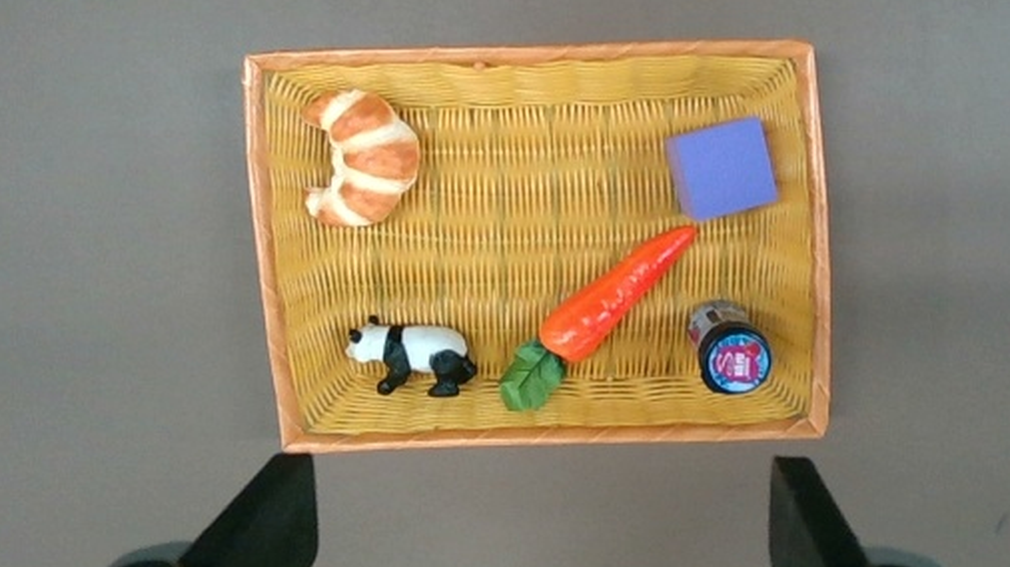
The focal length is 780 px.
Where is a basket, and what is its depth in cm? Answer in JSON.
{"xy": [541, 182], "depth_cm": 59.7}
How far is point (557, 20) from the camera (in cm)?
59.0
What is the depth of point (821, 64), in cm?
59.7
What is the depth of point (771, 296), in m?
0.588
